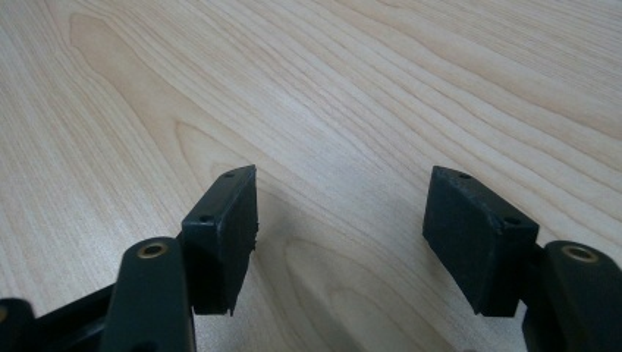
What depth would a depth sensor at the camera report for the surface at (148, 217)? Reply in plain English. From where the picture was taken, the surface at (148, 217) is about 4.8 in away.
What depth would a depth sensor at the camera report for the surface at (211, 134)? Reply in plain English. From where the picture was taken, the surface at (211, 134) is about 5.5 in away.
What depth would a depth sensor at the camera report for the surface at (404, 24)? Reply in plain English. From where the picture was taken, the surface at (404, 24) is about 6.6 in away.
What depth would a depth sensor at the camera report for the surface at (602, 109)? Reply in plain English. From where the picture was taken, the surface at (602, 109) is about 5.1 in away.
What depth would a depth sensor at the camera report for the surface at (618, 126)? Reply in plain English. From where the picture was taken, the surface at (618, 126) is about 4.9 in away.
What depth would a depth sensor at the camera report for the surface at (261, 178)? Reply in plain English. From where the picture was taken, the surface at (261, 178) is about 5.0 in away.
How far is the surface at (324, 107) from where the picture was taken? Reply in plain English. From the look of it, the surface at (324, 107) is 5.6 in from the camera.
